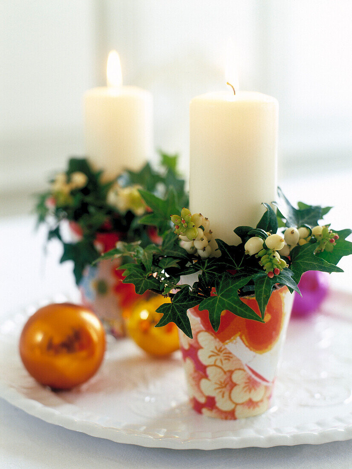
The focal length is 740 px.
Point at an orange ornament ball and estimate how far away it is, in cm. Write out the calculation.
Pixel: (62, 345)
Opposite edges: (33, 377), (92, 311)
Apparent size = sqrt((92 - 33)^2 + (377 - 311)^2) = 89 px
True size: about 6.2 cm
Distance = focal length * true size / apparent size = 740 * 6.2 / 89 = 51.6 cm
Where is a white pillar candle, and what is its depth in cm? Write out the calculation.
Pixel: (233, 159)
Opposite edges: (229, 243), (235, 93)
Apparent size = sqrt((235 - 229)^2 + (243 - 93)^2) = 150 px
True size: about 9.6 cm
Distance = focal length * true size / apparent size = 740 * 9.6 / 150 = 47.4 cm
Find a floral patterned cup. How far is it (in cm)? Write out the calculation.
Pixel: (235, 359)
Opposite edges: (200, 413), (284, 286)
Apparent size = sqrt((284 - 200)^2 + (413 - 286)^2) = 152 px
True size: about 9.9 cm
Distance = focal length * true size / apparent size = 740 * 9.9 / 152 = 48.2 cm
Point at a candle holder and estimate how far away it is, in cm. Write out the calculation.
Pixel: (104, 227)
Opposite edges: (106, 328), (110, 179)
Apparent size = sqrt((110 - 106)^2 + (328 - 179)^2) = 149 px
True size: about 12.5 cm
Distance = focal length * true size / apparent size = 740 * 12.5 / 149 = 62.1 cm
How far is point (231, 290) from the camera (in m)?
0.44
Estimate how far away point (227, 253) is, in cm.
46.5
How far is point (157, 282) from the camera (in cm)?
46.5
